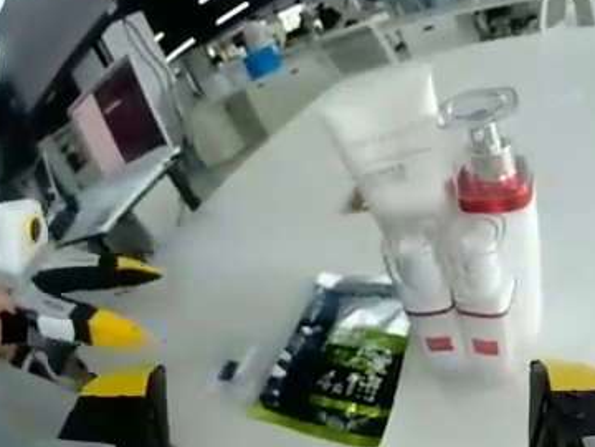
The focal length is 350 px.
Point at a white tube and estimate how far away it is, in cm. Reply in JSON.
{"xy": [379, 115], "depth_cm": 16.3}
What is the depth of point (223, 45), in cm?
421.5
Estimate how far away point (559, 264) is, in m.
0.246
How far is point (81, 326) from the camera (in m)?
0.204
